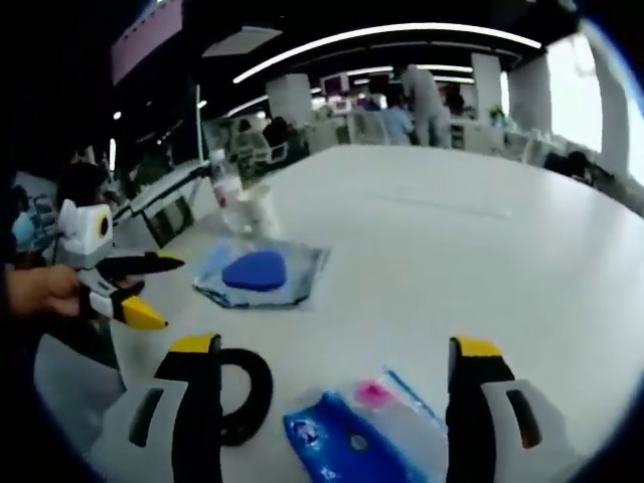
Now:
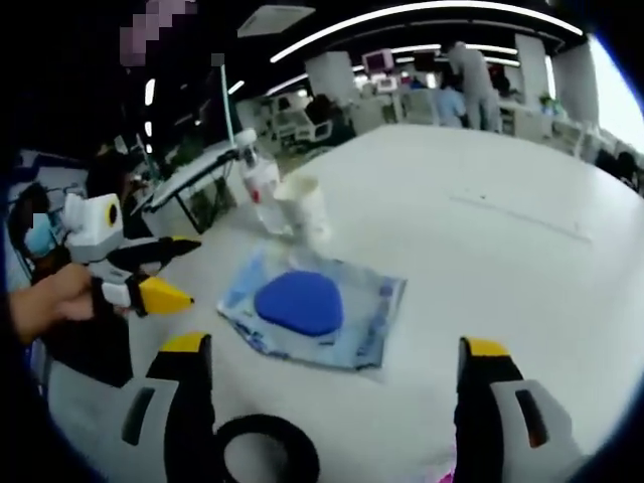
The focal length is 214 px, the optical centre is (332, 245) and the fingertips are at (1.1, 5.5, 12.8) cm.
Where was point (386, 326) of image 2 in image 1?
[314, 273]
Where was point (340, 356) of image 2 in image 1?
[283, 298]
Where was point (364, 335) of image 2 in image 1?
[300, 283]
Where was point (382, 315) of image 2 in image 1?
[313, 270]
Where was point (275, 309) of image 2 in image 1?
[237, 278]
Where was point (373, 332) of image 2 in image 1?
[306, 280]
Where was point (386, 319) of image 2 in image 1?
[315, 271]
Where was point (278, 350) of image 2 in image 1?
[239, 303]
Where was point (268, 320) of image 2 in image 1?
[232, 286]
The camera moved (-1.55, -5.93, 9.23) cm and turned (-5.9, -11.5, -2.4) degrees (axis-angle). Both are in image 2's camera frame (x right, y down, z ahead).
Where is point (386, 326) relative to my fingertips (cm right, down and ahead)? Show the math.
In image 1: (314, 273)
Lens distortion: too large to triangulate
Depth by eye: about 16.3 cm
Right of the camera: about 4.5 cm
Down from the camera: about 6.7 cm
Offset = (right, down, depth) - fingertips = (4.5, 6.7, 16.3) - (1.1, 5.5, 12.8) = (3.4, 1.2, 3.5) cm
Is that point where the fingertips would close? no
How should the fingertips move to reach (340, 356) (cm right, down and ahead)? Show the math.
In image 1: (283, 298)
Lens distortion: too large to triangulate
Depth by eye: about 16.3 cm
Right of the camera: about 0.7 cm
Down from the camera: about 9.4 cm
Offset = (right, down, depth) - fingertips = (0.7, 9.4, 16.3) - (1.1, 5.5, 12.8) = (-0.4, 3.9, 3.5) cm
Is that point where the fingertips would close? no
